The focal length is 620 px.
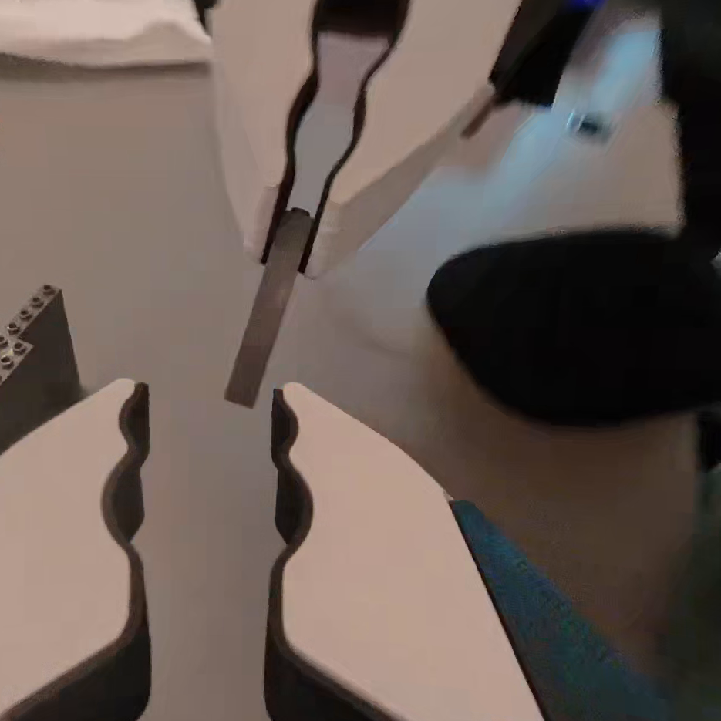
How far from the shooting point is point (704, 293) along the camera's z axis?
1.327 ft

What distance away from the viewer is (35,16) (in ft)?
1.583

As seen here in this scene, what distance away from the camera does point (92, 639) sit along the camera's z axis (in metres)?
0.062

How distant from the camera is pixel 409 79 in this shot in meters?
0.149

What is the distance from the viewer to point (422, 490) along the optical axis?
9.9 cm

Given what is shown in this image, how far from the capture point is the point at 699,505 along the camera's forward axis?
1.059ft

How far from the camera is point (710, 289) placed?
409mm
